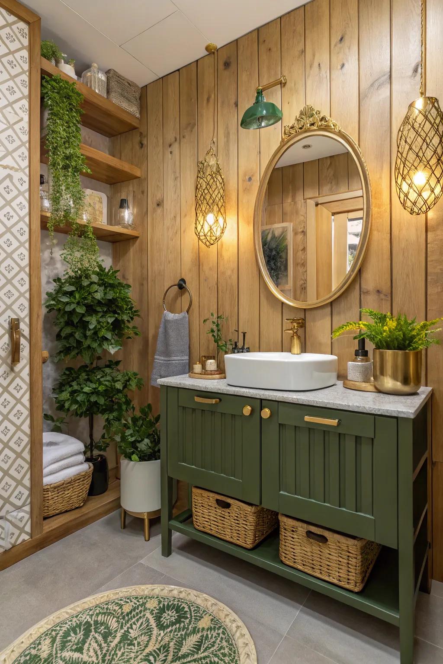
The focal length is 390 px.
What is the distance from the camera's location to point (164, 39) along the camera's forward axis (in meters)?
2.10

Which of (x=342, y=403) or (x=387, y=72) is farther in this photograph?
(x=387, y=72)

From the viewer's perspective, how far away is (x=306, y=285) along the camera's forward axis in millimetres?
1837

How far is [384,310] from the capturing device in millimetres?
1676

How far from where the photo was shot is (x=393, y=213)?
1.64 metres

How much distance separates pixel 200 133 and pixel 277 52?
22.2 inches

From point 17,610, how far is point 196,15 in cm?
276

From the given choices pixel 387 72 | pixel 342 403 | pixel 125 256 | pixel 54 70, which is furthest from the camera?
pixel 125 256

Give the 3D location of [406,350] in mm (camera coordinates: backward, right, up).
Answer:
(-1374, 658, -65)

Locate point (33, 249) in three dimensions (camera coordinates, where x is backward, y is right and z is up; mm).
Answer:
(-1839, -895, 392)

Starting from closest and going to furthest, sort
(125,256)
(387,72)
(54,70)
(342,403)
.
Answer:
(342,403), (387,72), (54,70), (125,256)

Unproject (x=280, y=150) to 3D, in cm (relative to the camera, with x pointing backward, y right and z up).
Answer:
(-190, 29, 90)

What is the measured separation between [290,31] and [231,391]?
1776 millimetres

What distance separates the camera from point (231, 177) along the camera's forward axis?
212 centimetres

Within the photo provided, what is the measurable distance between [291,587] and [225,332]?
1.22 meters

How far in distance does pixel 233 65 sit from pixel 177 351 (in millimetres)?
1607

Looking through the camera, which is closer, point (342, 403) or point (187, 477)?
point (342, 403)

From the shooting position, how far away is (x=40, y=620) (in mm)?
1425

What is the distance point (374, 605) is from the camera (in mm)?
1285

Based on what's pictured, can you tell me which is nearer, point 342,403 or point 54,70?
point 342,403

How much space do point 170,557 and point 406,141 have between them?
6.85ft

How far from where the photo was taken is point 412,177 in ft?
5.01

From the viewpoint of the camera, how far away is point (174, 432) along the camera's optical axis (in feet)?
5.86
